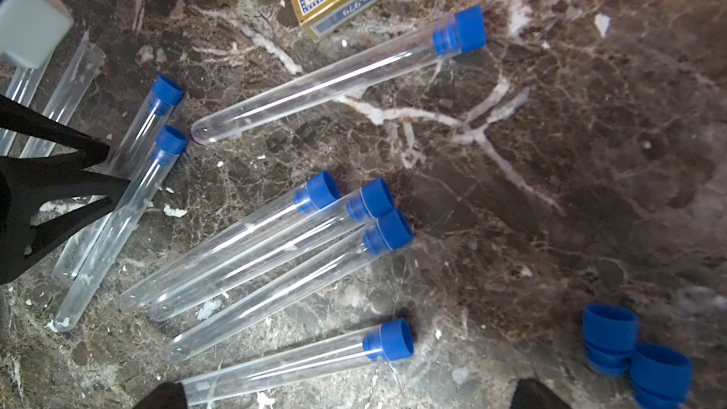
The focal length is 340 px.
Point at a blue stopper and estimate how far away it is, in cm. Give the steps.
Pixel: (389, 342)
Endpoints: (363, 349), (411, 335)
Apparent span = √((411 − 363)² + (349 − 335)²) = 50 px
True span ≈ 2.2 cm
Distance from the camera = focal length × true span / apparent span = 340 × 2.2 / 50 = 15.0 cm
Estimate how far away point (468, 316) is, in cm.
14.9
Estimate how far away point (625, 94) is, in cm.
13.1
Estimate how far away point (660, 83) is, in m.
0.127
